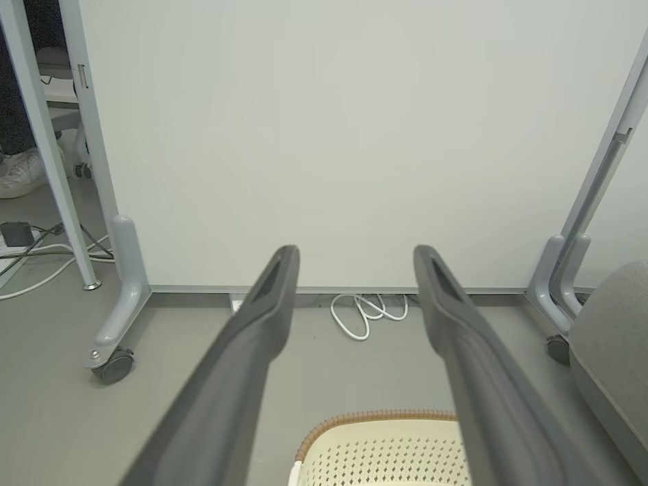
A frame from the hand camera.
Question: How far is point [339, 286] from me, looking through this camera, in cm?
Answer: ~78.6 cm.

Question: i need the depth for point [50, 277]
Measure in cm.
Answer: ~89.8 cm.

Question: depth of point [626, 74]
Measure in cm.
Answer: ~54.8 cm.

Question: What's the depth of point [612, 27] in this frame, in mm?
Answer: ~508 mm.

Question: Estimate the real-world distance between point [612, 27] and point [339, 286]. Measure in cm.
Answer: ~73.9 cm.

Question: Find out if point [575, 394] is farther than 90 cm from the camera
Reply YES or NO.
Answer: NO.

